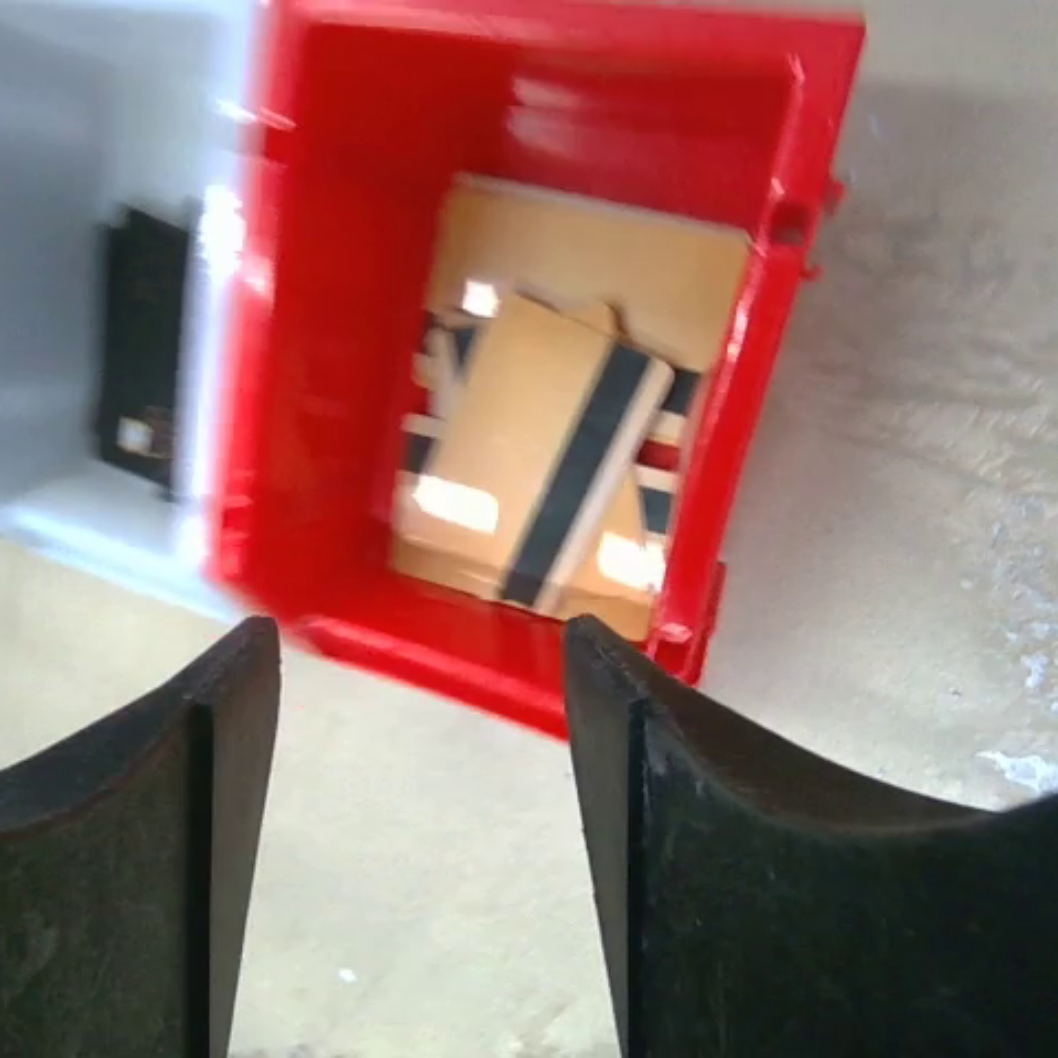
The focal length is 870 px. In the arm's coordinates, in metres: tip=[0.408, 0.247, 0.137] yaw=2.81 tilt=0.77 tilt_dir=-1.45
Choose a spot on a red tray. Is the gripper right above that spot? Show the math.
Red tray: at (691, 111)
Spot straight below the gripper: (577, 513)
Gap right in the picture ≈ 0.031 m
Gap up in the picture ≈ 0.101 m
Picture right, in the arm's axes = (cos(yaw), sin(yaw)) = (cos(2.81), sin(2.81)) = (-0.946, 0.326)
Picture up, in the arm's axes = (-sin(yaw), cos(yaw)) = (-0.326, -0.946)
Move = gap right × picture right + gap up × picture up = 0.031 × (-0.946, 0.326) + 0.101 × (-0.326, -0.946) = (-0.062, -0.085) m
New position = tip + move = (0.408, 0.247) + (-0.062, -0.085) = (0.346, 0.162) m
Length of the move = √((-0.062)² + (-0.085)²) = 0.105 m
Lined up (within 0.02 m)? 0.105 ≥ 0.02, so no
